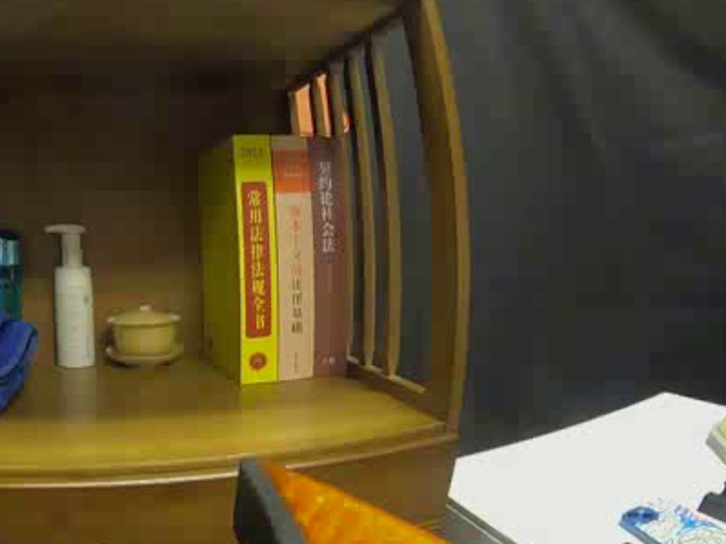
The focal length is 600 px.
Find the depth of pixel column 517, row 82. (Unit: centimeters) 163.8cm
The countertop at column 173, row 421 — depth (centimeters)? 47.4cm
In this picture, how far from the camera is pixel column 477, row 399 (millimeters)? 1553mm
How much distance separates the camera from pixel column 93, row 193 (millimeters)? 725mm
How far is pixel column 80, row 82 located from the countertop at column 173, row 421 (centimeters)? 48.0cm
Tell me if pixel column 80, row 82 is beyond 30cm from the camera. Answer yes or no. Yes
